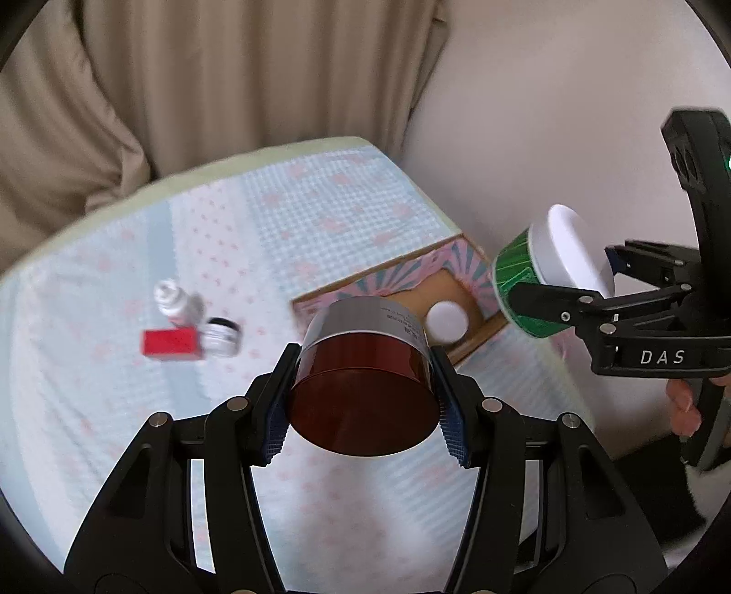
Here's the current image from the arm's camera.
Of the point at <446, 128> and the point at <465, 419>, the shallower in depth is the point at <465, 419>.
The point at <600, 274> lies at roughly 109 mm from the camera.
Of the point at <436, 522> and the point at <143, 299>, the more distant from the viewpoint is the point at <143, 299>.
